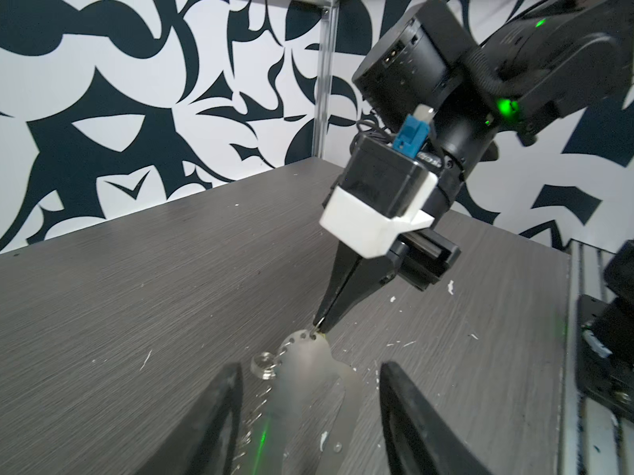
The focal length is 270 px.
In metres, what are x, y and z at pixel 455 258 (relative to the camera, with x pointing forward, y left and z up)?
(0.181, -0.092, -0.013)

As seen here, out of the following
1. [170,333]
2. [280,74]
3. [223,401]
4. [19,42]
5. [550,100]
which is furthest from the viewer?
[280,74]

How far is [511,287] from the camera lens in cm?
47.0

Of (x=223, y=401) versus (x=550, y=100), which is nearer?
(x=223, y=401)

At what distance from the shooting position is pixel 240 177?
2.484ft

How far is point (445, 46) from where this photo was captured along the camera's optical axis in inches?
7.07

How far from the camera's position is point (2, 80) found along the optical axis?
367mm

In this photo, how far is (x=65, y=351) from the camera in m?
0.304

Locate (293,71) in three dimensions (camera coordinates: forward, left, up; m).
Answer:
(0.760, 0.071, 0.456)

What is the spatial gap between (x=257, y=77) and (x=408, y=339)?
0.671 m

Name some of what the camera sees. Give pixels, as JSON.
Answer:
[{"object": "blurred strap", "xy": [305, 370]}]

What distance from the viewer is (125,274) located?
0.406 meters

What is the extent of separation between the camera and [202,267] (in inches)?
17.13

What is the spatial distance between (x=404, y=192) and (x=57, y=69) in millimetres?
590

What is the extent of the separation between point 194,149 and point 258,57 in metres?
0.279

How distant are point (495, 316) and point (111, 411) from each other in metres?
0.499

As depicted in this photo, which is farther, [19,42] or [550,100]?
[19,42]

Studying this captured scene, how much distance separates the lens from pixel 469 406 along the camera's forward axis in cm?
30.7
